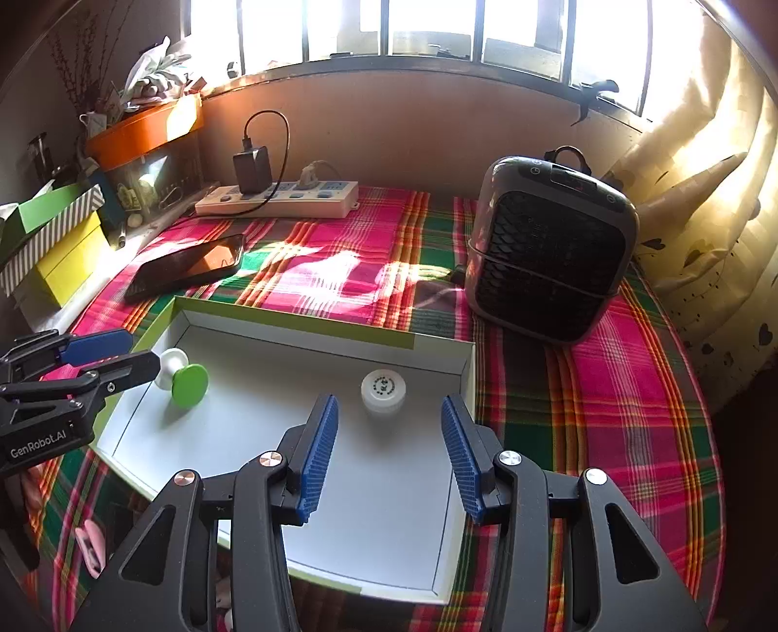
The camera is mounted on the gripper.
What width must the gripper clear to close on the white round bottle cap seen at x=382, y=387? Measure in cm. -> 2.6 cm
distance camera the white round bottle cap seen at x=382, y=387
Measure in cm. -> 17.6 cm
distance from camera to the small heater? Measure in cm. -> 16.6 cm
